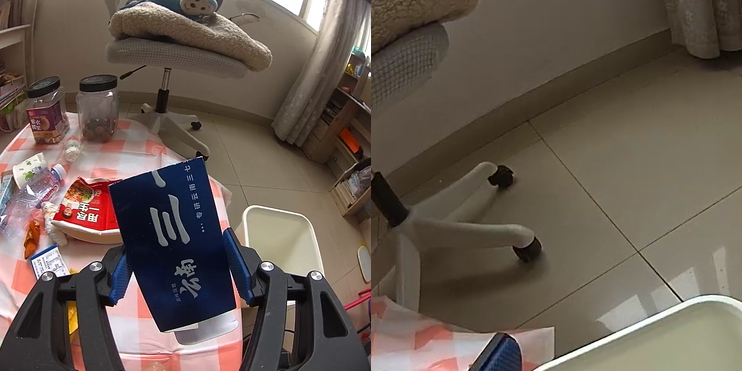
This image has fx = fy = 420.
Q1. Guess how far the spot at pixel (624, 290) is from the lens.
1. 46.2cm
2. 71.1cm
A1. 2

Q2. Guess how far the spot at pixel (710, 152) is from the lens.
1. 179.1cm
2. 91.6cm
3. 46.9cm
4. 24.0cm
A2. 2

Q3. Guess how far the spot at pixel (696, 23) is from the lens.
1. 1142.0cm
2. 531.2cm
3. 247.1cm
4. 114.9cm
A3. 4

Q4. Guess how far the spot at pixel (720, 84) is from the lens.
1. 74.3cm
2. 271.6cm
3. 114.4cm
4. 176.3cm
A4. 3

Q5. Guess how far the spot at pixel (677, 57) is from the lens.
1. 138.3cm
2. 263.6cm
A5. 1

Q6. Guess how far the spot at pixel (466, 206) is from the lens.
1. 219.7cm
2. 897.2cm
3. 108.7cm
4. 444.0cm
A6. 3

Q7. depth of the spot at pixel (641, 247)
1. 246.3cm
2. 138.1cm
3. 77.4cm
A7. 3

Q8. Next, the distance between the spot at pixel (677, 57) and the spot at pixel (720, 84).
1. 28.7cm
2. 18.2cm
3. 45.3cm
4. 71.6cm
A8. 1

